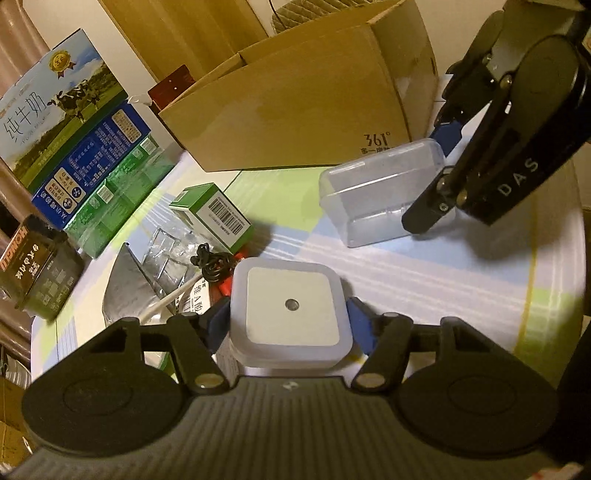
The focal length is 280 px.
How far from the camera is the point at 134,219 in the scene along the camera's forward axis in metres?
0.47

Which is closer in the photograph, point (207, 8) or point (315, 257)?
point (315, 257)

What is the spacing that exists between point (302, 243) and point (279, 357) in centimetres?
11.6

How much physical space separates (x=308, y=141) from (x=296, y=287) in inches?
6.20

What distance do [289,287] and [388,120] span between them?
144 mm

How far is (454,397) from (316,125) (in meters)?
0.22

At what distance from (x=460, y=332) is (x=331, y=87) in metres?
0.18

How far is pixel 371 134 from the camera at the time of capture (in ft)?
0.68

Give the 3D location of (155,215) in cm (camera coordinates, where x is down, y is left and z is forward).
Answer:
(-3.5, 22.7, 41.7)

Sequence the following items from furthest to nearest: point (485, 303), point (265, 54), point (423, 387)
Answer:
point (265, 54)
point (485, 303)
point (423, 387)

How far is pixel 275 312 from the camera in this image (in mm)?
129

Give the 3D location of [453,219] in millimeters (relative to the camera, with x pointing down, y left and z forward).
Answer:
(-12, -109, 164)

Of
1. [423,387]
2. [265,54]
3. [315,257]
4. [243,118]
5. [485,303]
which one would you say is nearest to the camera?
[423,387]

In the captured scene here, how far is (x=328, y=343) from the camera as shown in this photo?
12.1 centimetres

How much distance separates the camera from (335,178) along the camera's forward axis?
0.530 ft

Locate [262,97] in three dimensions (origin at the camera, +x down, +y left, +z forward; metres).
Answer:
(-0.124, 0.026, 0.222)

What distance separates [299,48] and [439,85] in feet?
0.76

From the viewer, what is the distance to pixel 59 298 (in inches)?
14.95

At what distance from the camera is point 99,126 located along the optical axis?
41.2 centimetres

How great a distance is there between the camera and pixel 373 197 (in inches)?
6.23

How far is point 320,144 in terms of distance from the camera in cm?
24.3

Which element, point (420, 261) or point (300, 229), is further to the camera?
point (300, 229)

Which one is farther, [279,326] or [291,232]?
[291,232]
